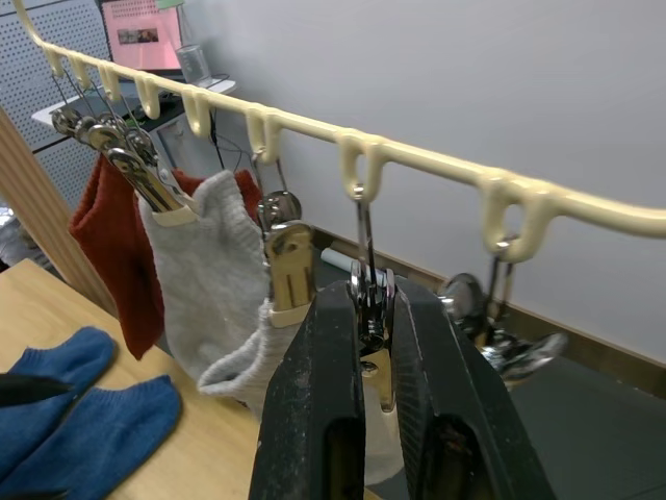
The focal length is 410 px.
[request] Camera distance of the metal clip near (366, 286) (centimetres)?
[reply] 9.7 centimetres.
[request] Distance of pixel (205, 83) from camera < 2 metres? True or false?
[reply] True.
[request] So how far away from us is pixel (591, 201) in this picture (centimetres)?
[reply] 8.6 centimetres.
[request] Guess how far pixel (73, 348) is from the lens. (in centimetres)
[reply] 38.5 centimetres.
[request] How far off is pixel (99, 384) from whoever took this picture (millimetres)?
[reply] 365 millimetres.
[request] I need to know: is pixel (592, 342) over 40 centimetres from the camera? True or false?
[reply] True.
